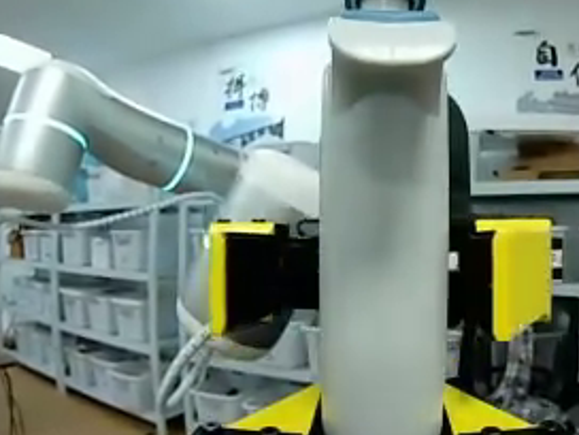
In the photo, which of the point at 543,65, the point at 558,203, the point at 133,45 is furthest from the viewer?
the point at 133,45

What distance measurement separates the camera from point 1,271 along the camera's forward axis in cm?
378.8

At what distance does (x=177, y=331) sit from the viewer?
8.760 feet

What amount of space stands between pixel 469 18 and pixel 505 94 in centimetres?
53.9

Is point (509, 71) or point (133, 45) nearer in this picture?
point (509, 71)

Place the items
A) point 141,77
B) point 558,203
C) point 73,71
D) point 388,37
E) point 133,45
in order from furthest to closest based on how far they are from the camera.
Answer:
point 141,77 > point 133,45 > point 558,203 > point 73,71 > point 388,37

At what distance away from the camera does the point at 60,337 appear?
3003 millimetres

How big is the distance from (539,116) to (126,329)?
8.215ft

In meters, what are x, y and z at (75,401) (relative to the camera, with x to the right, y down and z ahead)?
(-1.589, 1.264, 2.764)

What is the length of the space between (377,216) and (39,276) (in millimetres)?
4222

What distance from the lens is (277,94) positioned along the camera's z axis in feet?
9.239

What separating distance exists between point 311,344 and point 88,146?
1.541 m

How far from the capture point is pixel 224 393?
231.5 centimetres

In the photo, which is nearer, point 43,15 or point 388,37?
point 388,37

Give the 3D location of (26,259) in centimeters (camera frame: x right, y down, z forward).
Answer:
(-231.7, 33.6, 342.1)

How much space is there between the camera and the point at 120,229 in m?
2.906

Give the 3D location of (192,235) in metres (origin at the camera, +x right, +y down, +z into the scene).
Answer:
(-0.521, 0.093, 2.369)

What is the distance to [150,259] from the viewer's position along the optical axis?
8.038 ft

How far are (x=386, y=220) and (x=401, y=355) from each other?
25mm

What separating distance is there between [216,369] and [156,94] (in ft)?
6.945

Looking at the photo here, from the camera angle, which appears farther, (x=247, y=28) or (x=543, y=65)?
(x=247, y=28)

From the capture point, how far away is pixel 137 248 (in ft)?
8.376

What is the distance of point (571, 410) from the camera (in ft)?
3.949
